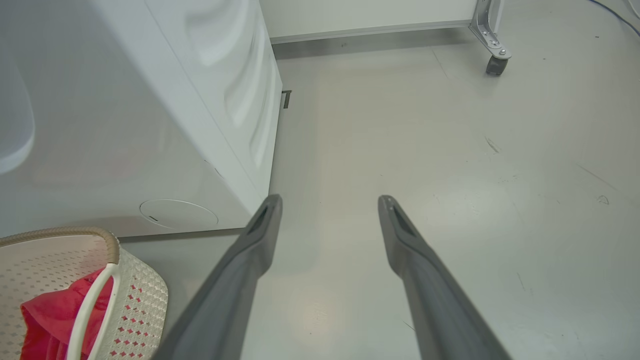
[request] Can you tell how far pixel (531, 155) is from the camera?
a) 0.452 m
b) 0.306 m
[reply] a
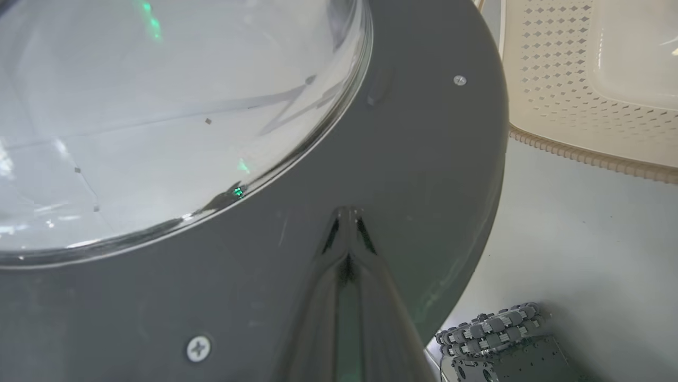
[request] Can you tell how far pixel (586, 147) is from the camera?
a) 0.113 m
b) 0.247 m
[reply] b
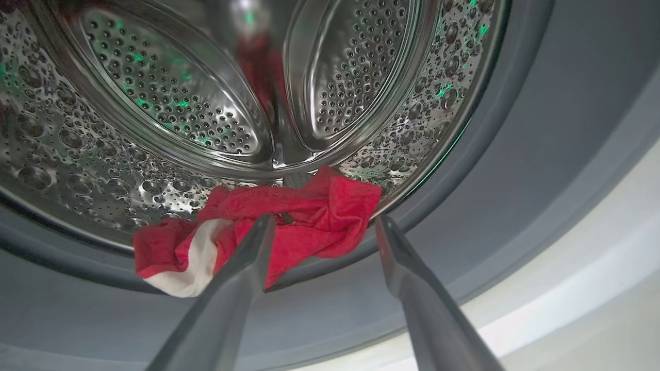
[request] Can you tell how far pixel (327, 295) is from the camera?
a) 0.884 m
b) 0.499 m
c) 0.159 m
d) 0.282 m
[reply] c
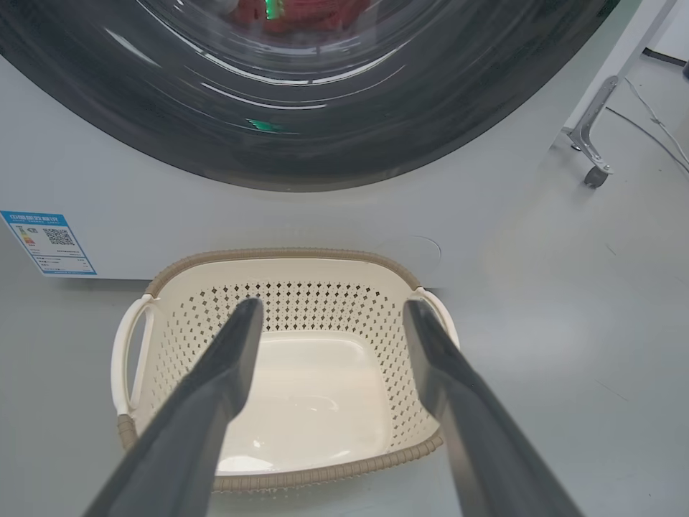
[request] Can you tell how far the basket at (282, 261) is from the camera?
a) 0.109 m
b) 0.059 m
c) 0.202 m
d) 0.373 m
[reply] d
